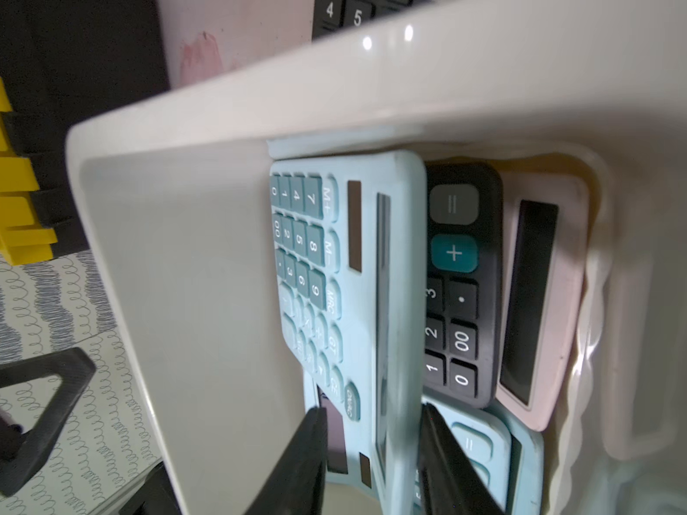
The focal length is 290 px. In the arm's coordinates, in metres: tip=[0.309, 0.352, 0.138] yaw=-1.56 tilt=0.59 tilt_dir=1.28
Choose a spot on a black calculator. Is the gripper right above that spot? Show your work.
Black calculator: pixel (461, 289)
Going straight down, the gripper lands at: (446, 320)
Error right in the image ≈ 0.006 m
Error up in the image ≈ 0.018 m
Image right, in the arm's axes = (cos(yaw), sin(yaw)) = (cos(-1.56), sin(-1.56)) = (0.011, -1.000)
Image up, in the arm's axes = (-sin(yaw), cos(yaw)) = (1.000, 0.011)
Move = error right × image right + error up × image up = 0.006 × (0.011, -1.000) + 0.018 × (1.000, 0.011) = (0.018, -0.006) m
New position = tip + move = (0.309, 0.352) + (0.018, -0.006) = (0.327, 0.346) m
Length of the move = √(0.018² + (-0.006)²) = 0.019 m
Lined up (within 0.02 m)? 0.019 < 0.02, so yes
